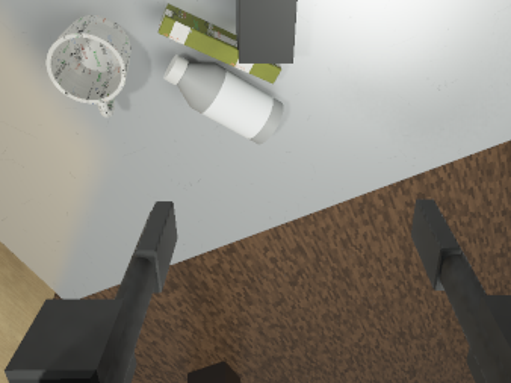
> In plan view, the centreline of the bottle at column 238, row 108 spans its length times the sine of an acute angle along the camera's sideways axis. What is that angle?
51°.
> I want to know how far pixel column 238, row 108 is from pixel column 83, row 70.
17.5 cm.
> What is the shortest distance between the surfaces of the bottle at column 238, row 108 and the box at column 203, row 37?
1.1 cm.
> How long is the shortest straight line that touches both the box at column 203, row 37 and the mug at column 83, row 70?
3.9 cm.
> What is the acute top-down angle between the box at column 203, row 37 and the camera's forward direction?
59°.
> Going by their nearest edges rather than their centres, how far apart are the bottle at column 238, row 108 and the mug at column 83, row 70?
3.8 cm.
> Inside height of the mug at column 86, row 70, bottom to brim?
6.0 cm.
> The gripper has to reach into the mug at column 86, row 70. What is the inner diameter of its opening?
6.7 cm.
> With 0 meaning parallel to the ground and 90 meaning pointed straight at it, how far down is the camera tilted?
51°.
